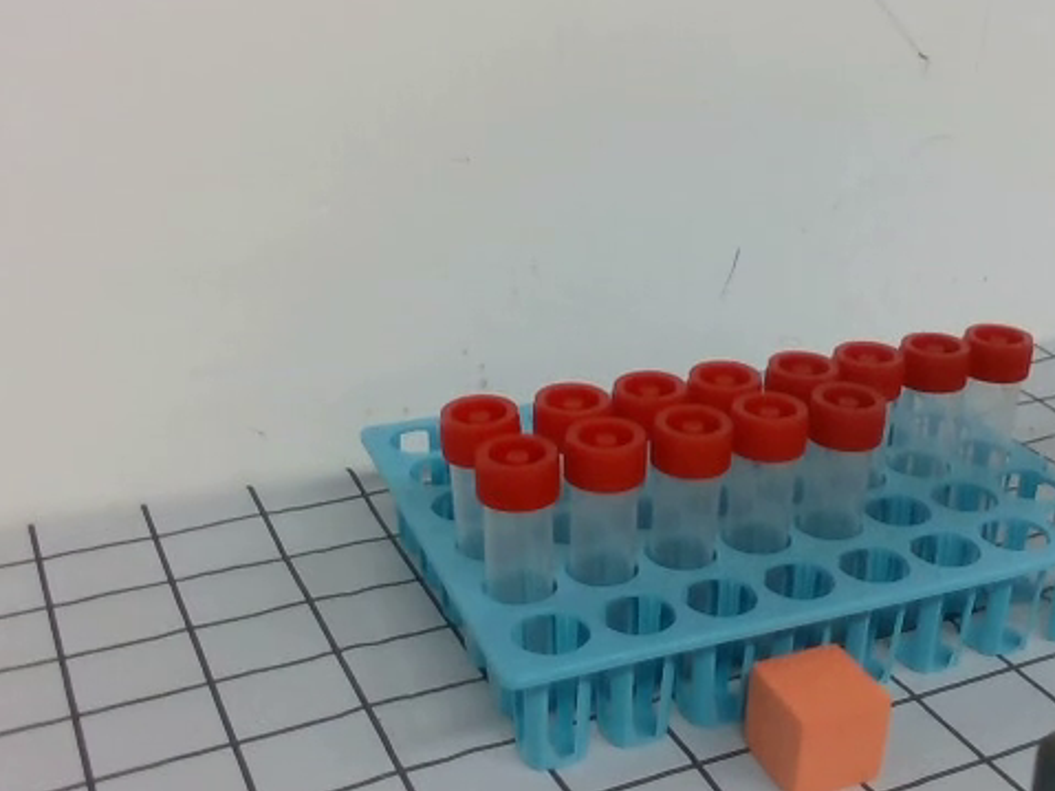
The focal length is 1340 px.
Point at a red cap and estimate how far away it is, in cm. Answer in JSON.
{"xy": [472, 419], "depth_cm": 47.6}
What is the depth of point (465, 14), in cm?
56.9
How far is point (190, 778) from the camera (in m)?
0.435
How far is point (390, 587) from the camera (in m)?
0.545
